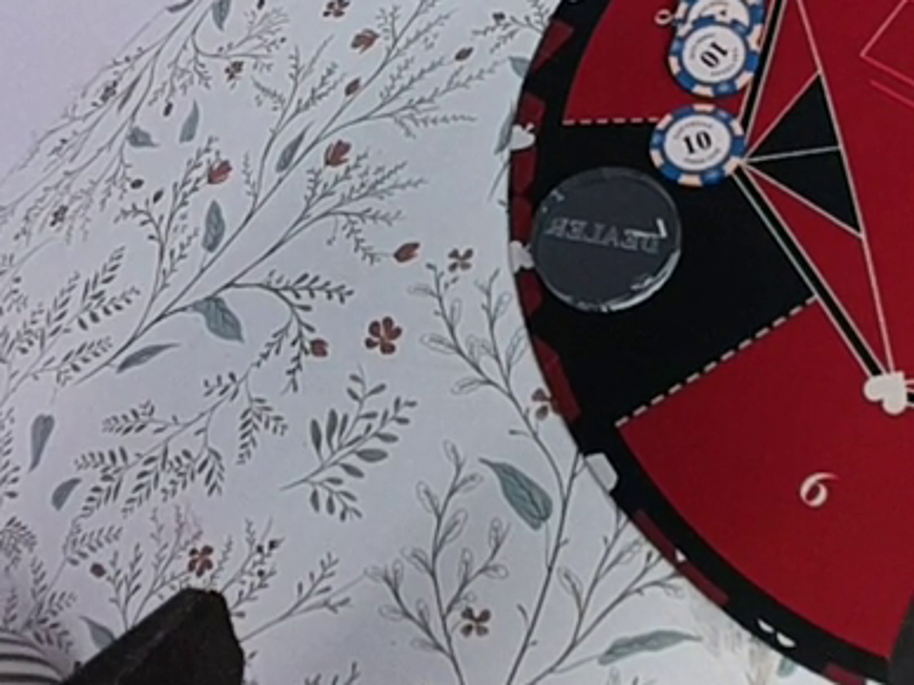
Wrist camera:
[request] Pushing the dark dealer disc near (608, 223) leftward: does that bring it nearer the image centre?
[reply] Yes
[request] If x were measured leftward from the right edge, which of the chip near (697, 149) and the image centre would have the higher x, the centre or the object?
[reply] The centre
